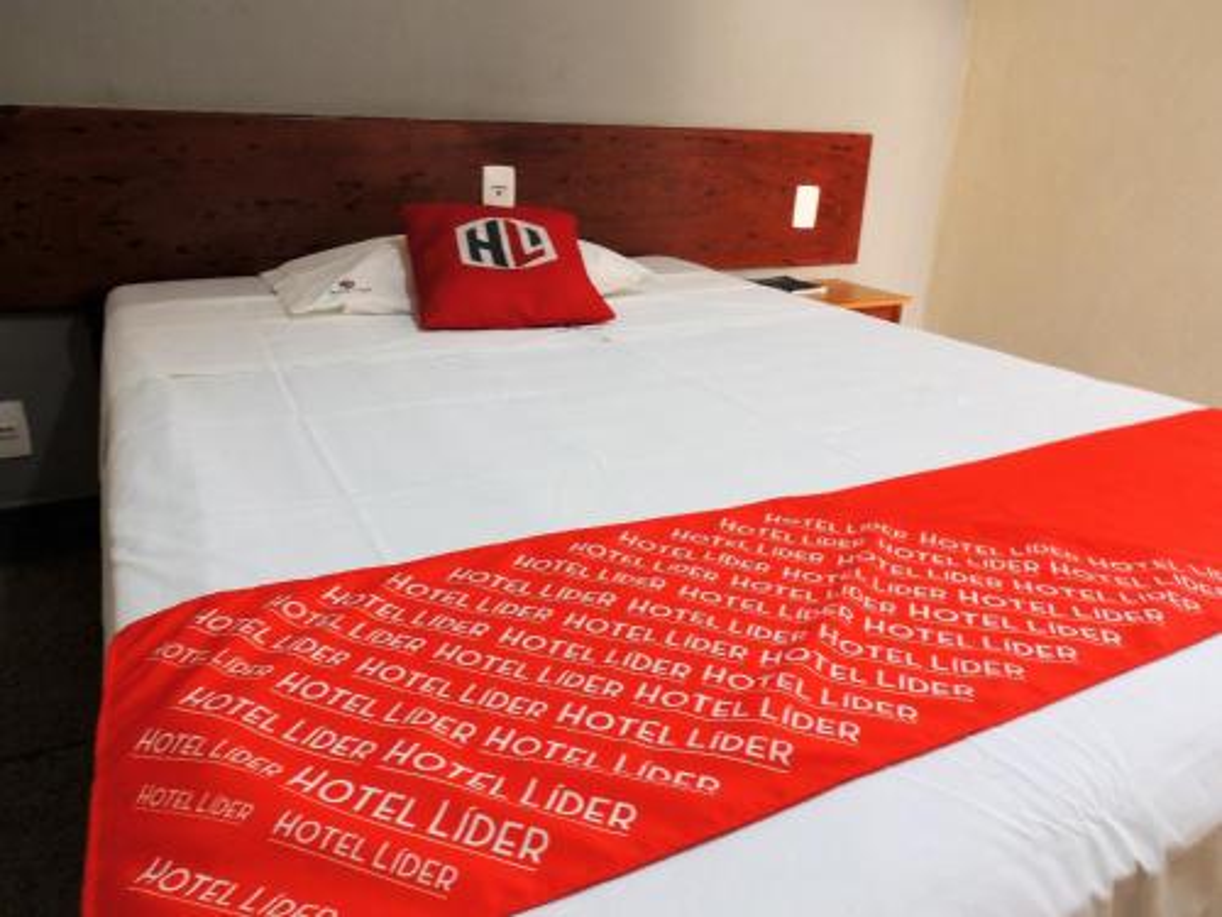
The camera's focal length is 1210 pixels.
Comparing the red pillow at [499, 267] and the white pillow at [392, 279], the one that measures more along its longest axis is the white pillow.
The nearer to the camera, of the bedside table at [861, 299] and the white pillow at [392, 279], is the white pillow.
